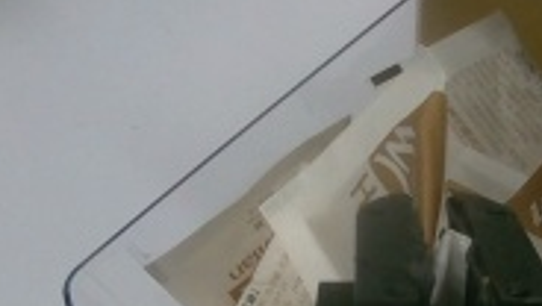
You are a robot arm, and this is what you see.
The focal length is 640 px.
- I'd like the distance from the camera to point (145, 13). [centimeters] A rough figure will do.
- That's 36 cm.
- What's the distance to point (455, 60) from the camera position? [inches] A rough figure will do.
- About 7 in.
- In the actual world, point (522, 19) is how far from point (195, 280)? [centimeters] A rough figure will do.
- My estimate is 12 cm.
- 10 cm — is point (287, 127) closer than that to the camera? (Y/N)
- N
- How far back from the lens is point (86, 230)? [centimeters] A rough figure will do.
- 25 cm or so.
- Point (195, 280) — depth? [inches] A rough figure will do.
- I'd say 7 in.
